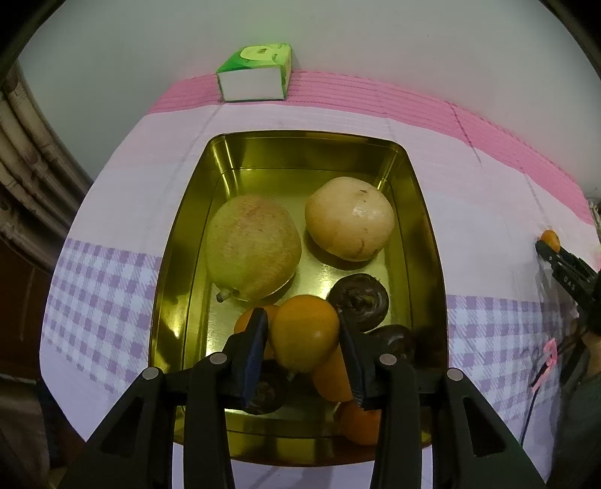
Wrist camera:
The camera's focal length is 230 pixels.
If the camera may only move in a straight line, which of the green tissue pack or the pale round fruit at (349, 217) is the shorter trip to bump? the pale round fruit
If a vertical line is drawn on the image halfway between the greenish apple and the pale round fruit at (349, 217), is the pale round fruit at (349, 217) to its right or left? right
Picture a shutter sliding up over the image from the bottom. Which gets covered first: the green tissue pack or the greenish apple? the greenish apple
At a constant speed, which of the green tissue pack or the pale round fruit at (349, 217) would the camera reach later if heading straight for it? the green tissue pack
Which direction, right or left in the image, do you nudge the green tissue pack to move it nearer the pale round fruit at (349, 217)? right
